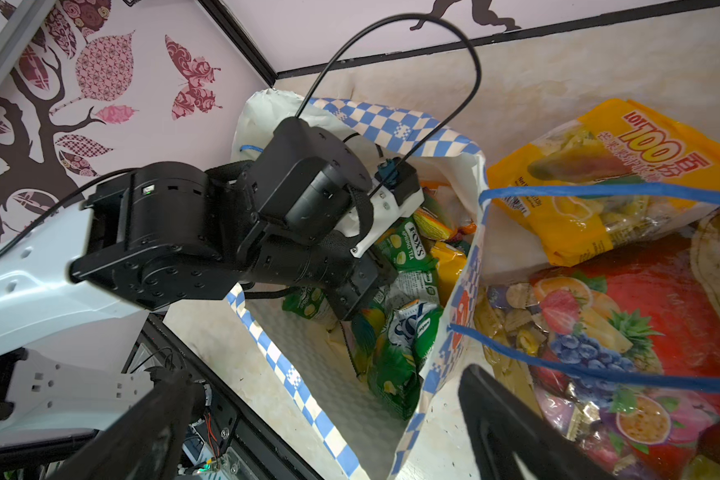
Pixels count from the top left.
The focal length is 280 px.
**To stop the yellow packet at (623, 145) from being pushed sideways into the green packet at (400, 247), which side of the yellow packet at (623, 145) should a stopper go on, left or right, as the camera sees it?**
left

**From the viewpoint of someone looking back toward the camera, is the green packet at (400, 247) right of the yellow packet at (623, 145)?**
yes

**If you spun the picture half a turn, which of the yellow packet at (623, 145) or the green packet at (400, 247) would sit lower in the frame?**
the yellow packet

